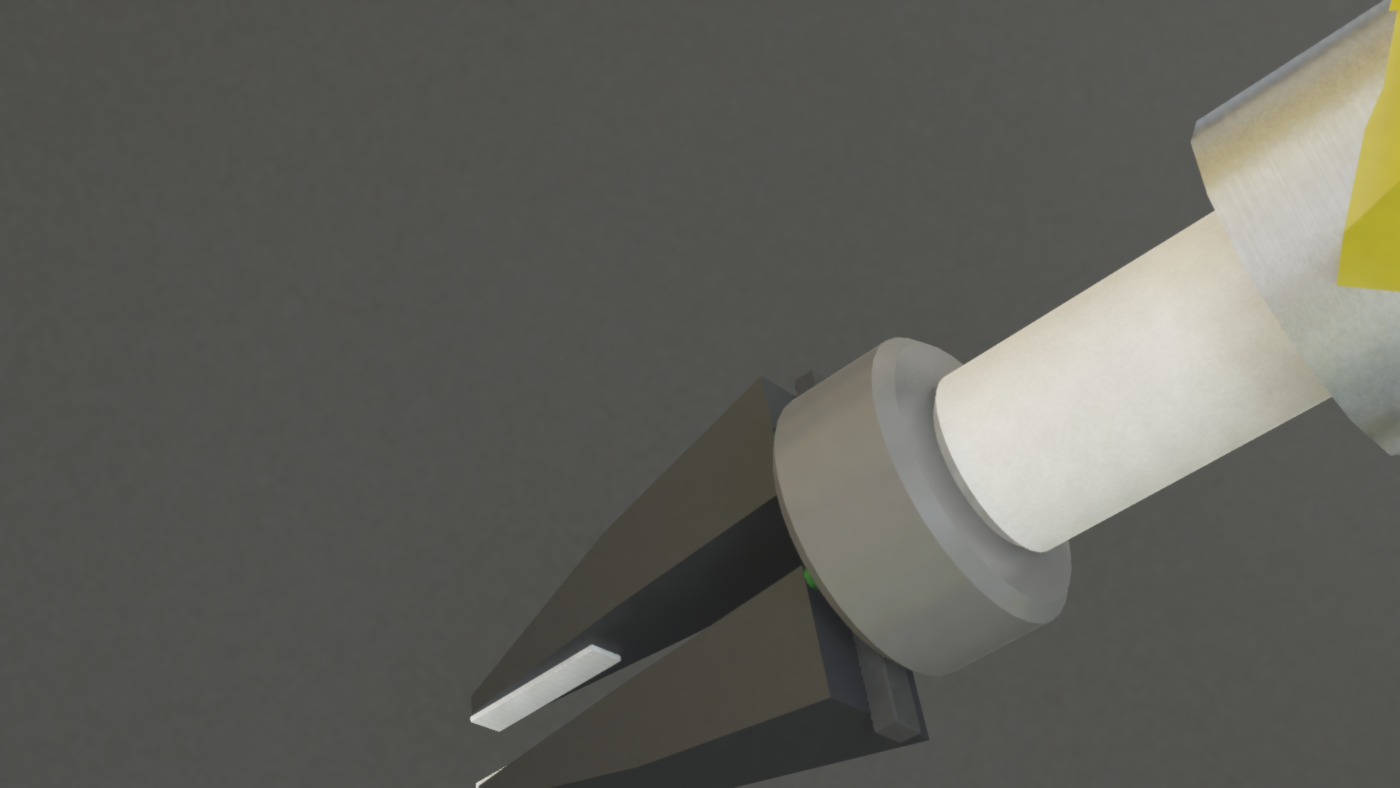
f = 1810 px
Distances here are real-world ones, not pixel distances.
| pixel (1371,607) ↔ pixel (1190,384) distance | 30.7 cm. |
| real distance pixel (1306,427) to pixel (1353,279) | 34.9 cm. |
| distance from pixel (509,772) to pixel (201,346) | 28.5 cm. |
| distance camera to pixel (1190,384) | 32.8 cm. |
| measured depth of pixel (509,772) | 42.0 cm. |
